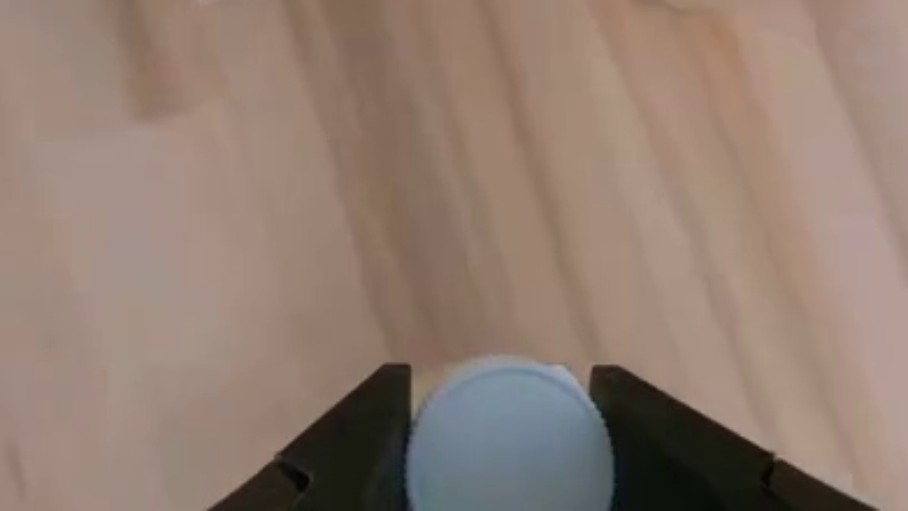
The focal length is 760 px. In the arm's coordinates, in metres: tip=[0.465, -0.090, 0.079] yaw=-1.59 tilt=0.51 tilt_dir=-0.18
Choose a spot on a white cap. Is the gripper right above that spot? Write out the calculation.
White cap: pixel (507, 447)
Going straight down, the gripper lands at: (510, 393)
Gap right in the picture ≈ -0.003 m
Gap up in the picture ≈ -0.006 m
Picture right, in the arm's axes = (cos(yaw), sin(yaw)) = (cos(-1.59), sin(-1.59)) = (-0.019, -1.000)
Picture up, in the arm's axes = (-sin(yaw), cos(yaw)) = (1.000, -0.019)
Move = gap right * picture right + gap up * picture up = -0.003 * (-0.019, -1.000) + (-0.006) * (1.000, -0.019) = (-0.006, 0.003) m
Target = tip + move = (0.465, -0.090) + (-0.006, 0.003) = (0.459, -0.087) m
Distance to move = sqrt((-0.006)^2 + 0.003^2) = 0.007 m
Lined up (within 0.02 m)? 0.007 < 0.02, so yes
